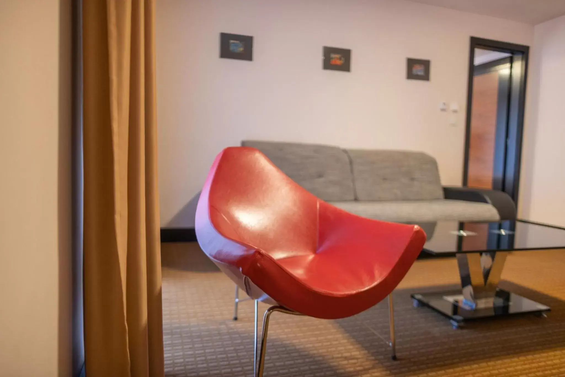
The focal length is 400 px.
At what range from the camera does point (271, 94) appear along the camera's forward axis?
12.3 feet

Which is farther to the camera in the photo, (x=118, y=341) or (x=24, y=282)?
(x=118, y=341)

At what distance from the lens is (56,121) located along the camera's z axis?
1039mm

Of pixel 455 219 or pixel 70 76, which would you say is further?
pixel 455 219

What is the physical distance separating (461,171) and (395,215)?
197 centimetres

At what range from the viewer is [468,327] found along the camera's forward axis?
200 centimetres

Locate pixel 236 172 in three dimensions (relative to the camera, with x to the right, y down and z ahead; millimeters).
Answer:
(-206, -70, 1779)

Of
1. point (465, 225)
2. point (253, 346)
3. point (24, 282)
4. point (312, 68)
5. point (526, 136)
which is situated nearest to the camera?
point (24, 282)

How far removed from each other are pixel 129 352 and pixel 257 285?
443 mm

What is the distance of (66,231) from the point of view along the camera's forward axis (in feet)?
3.71

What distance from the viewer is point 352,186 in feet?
11.7

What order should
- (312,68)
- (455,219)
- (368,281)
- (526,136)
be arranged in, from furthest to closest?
(526,136) > (312,68) > (455,219) > (368,281)

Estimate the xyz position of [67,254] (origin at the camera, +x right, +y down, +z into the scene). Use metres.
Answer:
(-0.61, 0.19, 1.14)

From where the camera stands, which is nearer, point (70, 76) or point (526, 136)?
point (70, 76)

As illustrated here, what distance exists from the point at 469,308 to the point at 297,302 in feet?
4.37

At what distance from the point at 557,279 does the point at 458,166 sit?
1.88 m

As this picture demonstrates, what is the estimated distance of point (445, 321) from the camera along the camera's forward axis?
2.07 meters

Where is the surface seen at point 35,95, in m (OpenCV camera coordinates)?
(-0.58, -0.22, 0.94)

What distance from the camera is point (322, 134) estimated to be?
3941mm

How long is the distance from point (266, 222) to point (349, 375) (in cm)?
69

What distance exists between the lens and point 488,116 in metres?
5.37

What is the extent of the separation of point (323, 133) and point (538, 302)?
2.27 meters

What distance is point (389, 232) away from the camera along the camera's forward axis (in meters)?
1.52
